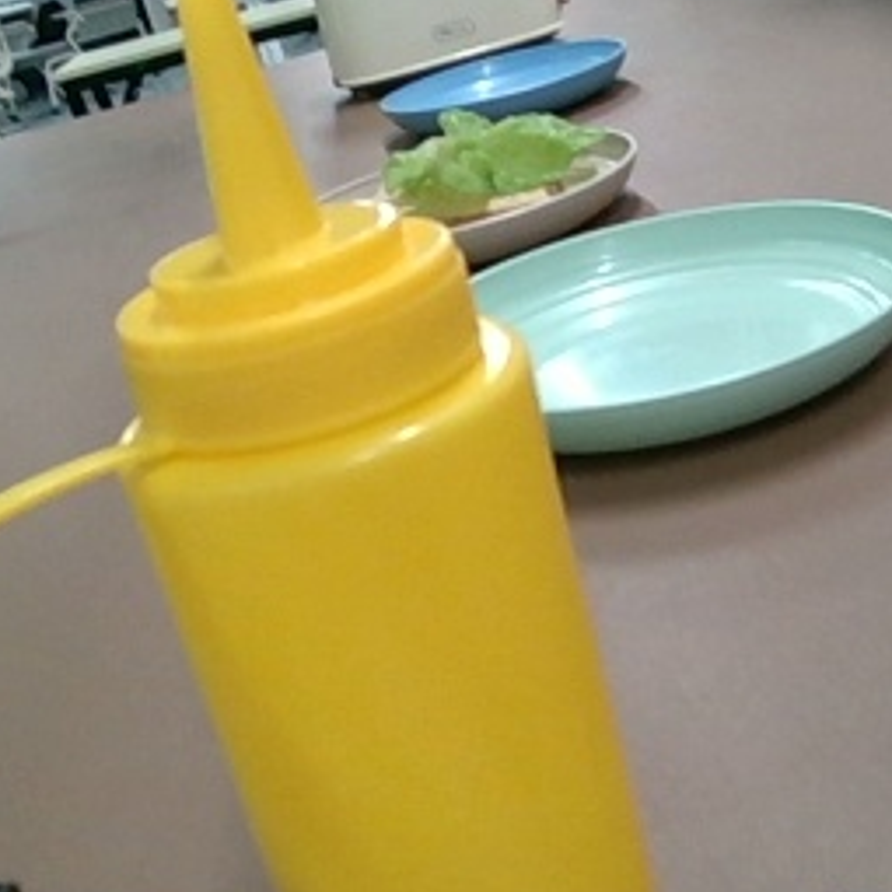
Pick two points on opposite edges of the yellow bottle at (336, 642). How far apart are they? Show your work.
Physical size: about 4.2 cm
Opposite edges: (200, 675), (577, 584)
Size in pixels = sqrt((577 - 200)^2 + (675 - 584)^2) = 388 px
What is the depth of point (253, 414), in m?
0.131
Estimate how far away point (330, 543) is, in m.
0.133
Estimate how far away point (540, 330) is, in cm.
54.6
